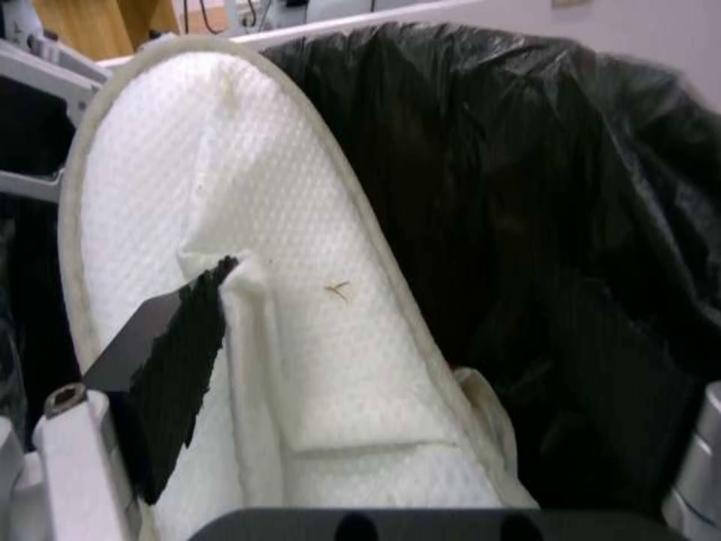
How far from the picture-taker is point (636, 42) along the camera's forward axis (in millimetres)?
406

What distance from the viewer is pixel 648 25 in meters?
0.400
